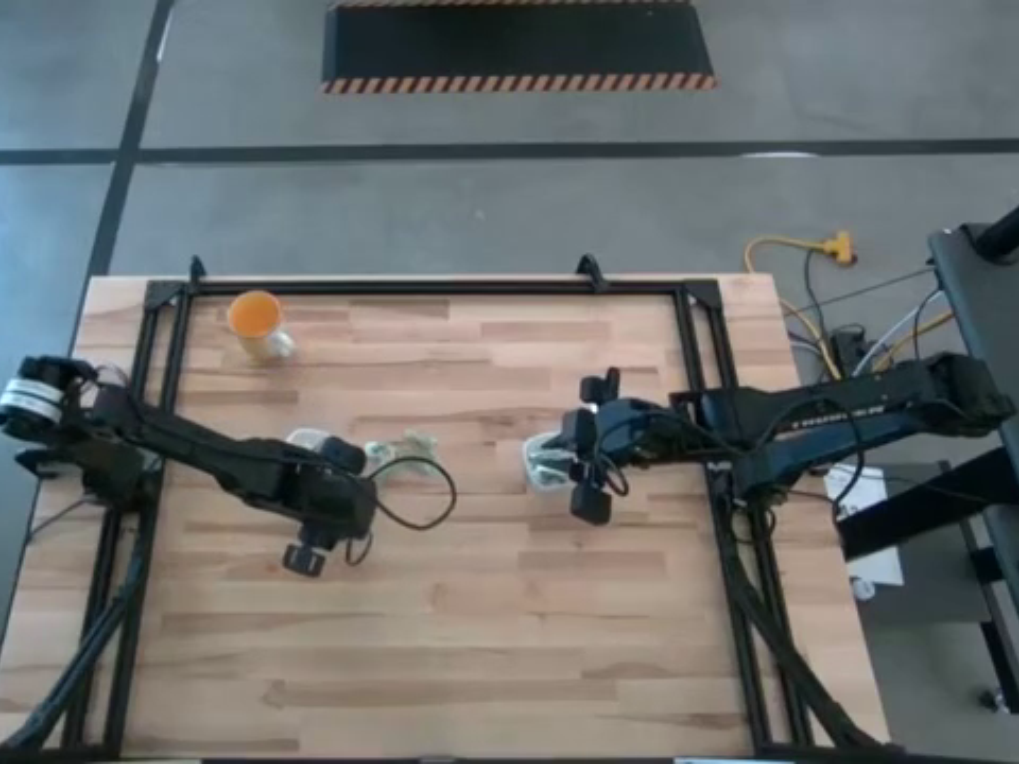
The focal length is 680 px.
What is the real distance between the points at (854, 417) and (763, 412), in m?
0.089
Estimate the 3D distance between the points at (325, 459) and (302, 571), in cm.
15.4
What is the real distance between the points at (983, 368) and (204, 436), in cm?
83.3
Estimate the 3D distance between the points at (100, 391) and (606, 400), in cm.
60.1
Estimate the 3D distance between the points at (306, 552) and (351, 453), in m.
0.146
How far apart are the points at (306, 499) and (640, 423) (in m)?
0.388
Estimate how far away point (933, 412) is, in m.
0.695
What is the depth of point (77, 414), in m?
0.755
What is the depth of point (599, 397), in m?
0.875
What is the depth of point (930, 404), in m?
0.676
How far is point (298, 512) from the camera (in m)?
0.787
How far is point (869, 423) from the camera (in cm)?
79.3
